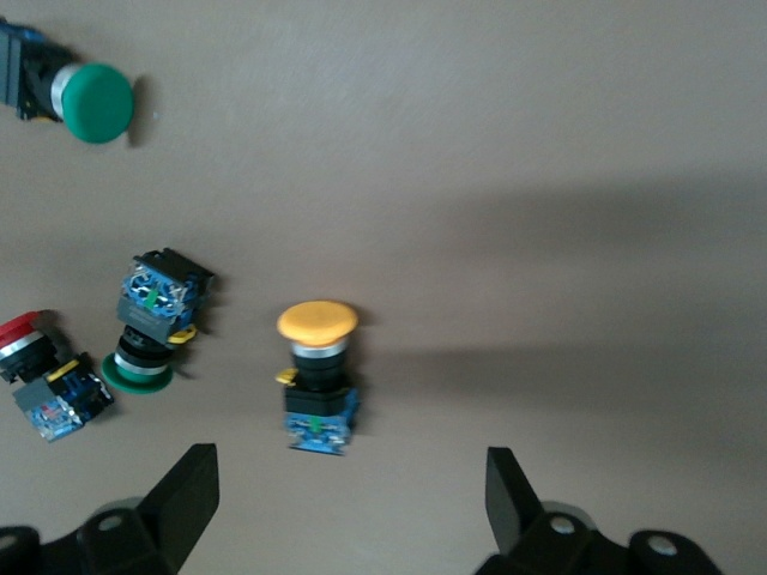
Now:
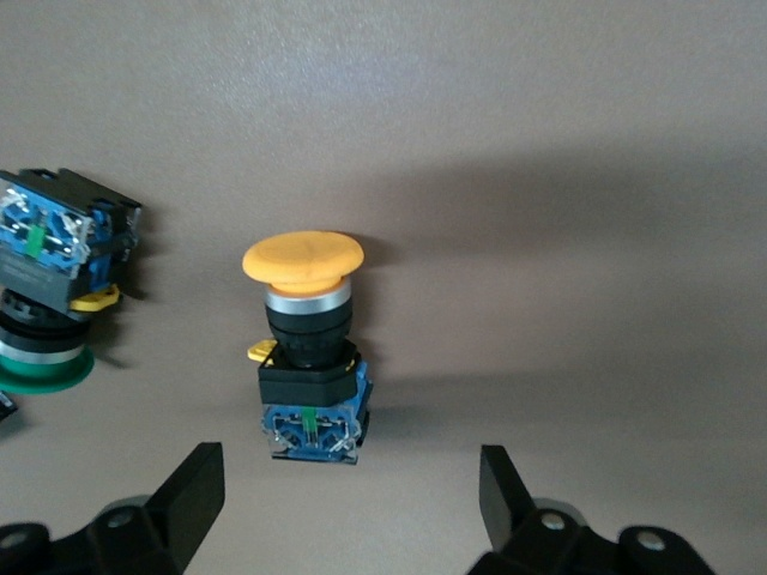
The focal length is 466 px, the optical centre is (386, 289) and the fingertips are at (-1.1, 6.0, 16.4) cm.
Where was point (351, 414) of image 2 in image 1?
[341, 422]
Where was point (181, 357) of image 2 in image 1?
[232, 374]
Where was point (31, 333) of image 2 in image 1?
[140, 355]
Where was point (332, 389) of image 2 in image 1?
[330, 406]
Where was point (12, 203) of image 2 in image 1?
[140, 275]
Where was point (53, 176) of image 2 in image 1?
[161, 255]
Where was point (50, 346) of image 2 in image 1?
[151, 364]
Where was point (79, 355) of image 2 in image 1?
[165, 369]
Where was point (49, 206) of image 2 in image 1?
[162, 279]
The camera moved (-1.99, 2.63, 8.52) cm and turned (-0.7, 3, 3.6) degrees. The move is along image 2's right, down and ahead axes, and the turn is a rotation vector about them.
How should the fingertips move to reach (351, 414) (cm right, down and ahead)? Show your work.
Same point in image 1: (341, 422)
Lens distortion: small
With the camera's turn undone = (341, 422) rotated by (0.7, -3, -3.6) degrees = (325, 420)
Shift in x = 325 - 351 = -26 px
Pixels from centre = 325 - 386 = -61 px
Depth = (focal length · move right - pixels from centre · move ahead) / shift = (466 · (-1.99) - (-61) · 8.52) / (-26) = (-927.34 - (-519.72)) / (-26) = -407.62 / (-26) = 15.7 cm
Right of the camera = (x - centre x) · depth / focal length = (351 - 386) · 15.7 / 466 = -1.2 cm
Down from the camera = (y - centre y) · depth / focal length = (414 - 289) · 15.7 / 466 = 4.2 cm
From the fingertips = (right, down, depth) - fingertips = (-1.2, 4.2, 15.7) - (-1.1, 6.0, 16.4) = (-0.1, -1.8, -0.7) cm
Would closing now pinch that exact spot? no
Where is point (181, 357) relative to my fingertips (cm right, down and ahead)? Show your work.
Same point in image 1: (232, 374)
Lens distortion: small
With the camera's turn undone = (232, 374) rotated by (0.7, -3, -3.6) degrees = (210, 380)
Shift in x = 210 - 181 = 29 px
Pixels from centre = 210 - 386 = -176 px
Depth = (focal length · move right - pixels from centre · move ahead) / shift = (466 · (-1.99) - (-176) · 8.52) / 29 = (-927.34 - (-1499.52)) / 29 = 572.18 / 29 = 19.7 cm
Right of the camera = (x - centre x) · depth / focal length = (181 - 386) · 19.7 / 466 = -8.7 cm
Down from the camera = (y - centre y) · depth / focal length = (357 - 289) · 19.7 / 466 = 2.9 cm
From the fingertips = (right, down, depth) - fingertips = (-8.7, 2.9, 19.7) - (-1.1, 6.0, 16.4) = (-7.6, -3.1, 3.3) cm
Would closing now pinch that exact spot? no
